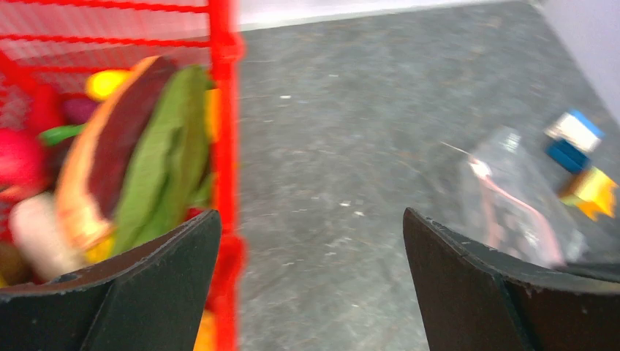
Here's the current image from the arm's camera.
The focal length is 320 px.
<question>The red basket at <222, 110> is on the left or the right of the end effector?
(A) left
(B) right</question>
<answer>(A) left</answer>
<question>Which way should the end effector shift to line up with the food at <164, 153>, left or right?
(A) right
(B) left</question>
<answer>(B) left</answer>
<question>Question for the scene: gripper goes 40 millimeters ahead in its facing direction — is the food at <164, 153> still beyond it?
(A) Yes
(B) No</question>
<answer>(A) Yes</answer>
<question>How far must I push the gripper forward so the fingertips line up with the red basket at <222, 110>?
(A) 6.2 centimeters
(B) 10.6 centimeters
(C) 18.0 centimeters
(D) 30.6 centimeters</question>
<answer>(B) 10.6 centimeters</answer>
